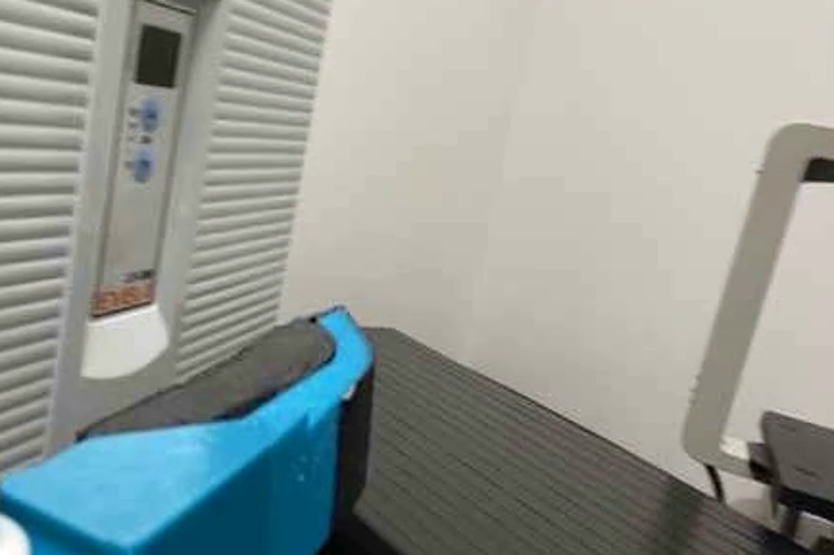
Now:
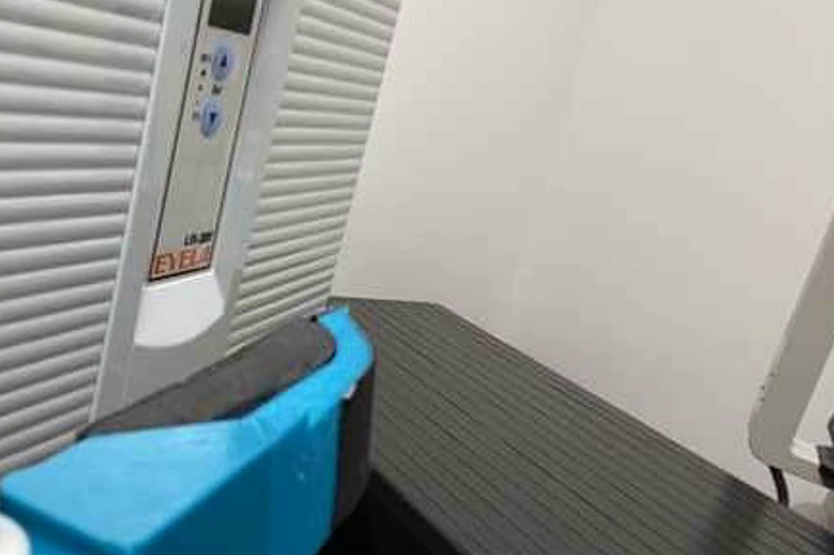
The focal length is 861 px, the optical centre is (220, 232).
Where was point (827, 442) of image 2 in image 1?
[756, 439]
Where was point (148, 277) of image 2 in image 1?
[92, 314]
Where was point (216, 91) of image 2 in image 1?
[146, 141]
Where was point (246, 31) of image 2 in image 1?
[171, 86]
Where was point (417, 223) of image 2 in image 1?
[373, 257]
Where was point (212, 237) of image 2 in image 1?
[152, 274]
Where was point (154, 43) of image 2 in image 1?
[84, 102]
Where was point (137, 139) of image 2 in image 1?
[74, 188]
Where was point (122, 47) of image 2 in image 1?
[53, 106]
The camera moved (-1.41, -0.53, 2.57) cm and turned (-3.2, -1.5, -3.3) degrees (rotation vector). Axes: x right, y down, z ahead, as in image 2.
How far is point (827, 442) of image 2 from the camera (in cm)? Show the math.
Same point in image 1: (756, 439)
Lens distortion: small
With the camera's turn undone = (756, 439) rotated by (3.2, 1.5, 3.3) degrees = (769, 423)
Parallax in x = 769 − 827 = -58 px
Pixels from centre = 769 − 220 = 549 px
Depth = (focal length × move right − pixels from centre × move ahead) / parallax = (861 × (-1.41) − 549 × 2.57) / (-58) = (-1214.01 − 1410.93) / (-58) = -2624.94 / (-58) = 45.3 cm
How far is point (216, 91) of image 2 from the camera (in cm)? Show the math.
Same point in image 1: (146, 141)
Lens distortion: small
With the camera's turn undone = (146, 141) rotated by (3.2, 1.5, 3.3) degrees = (175, 89)
Parallax in x = 175 − 216 = -41 px
Pixels from centre = 175 − 220 = -45 px
Depth = (focal length × move right − pixels from centre × move ahead) / parallax = (861 × (-1.41) − (-45) × 2.57) / (-41) = (-1214.01 − (-115.65)) / (-41) = -1098.36 / (-41) = 26.8 cm
